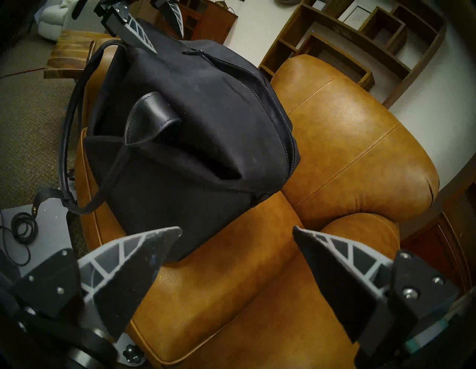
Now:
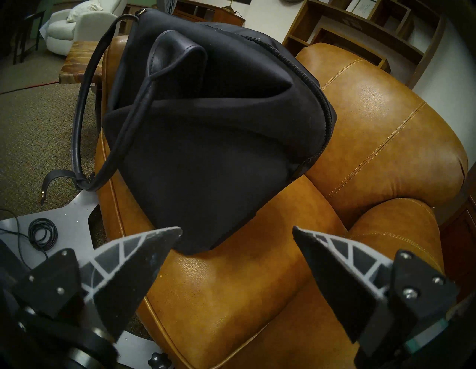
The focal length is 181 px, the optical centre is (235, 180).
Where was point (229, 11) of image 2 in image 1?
[222, 6]
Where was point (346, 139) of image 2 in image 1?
[317, 154]
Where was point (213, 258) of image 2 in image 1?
[180, 268]
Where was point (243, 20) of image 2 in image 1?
[235, 17]
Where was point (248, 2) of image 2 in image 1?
[243, 0]
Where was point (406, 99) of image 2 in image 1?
[379, 120]
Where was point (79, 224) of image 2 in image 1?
[58, 220]
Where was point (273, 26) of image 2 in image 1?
[264, 28]
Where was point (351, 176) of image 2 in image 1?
[319, 189]
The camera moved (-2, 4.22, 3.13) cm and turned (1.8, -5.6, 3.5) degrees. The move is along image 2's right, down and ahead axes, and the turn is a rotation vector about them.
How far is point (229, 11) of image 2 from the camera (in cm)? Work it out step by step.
In image 1: (222, 6)
Lens distortion: too large to triangulate
Depth by eye ≈ 195.3 cm
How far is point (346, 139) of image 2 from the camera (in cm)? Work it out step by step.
In image 1: (317, 154)
Lens distortion: too large to triangulate
Depth by eye ≈ 54.1 cm
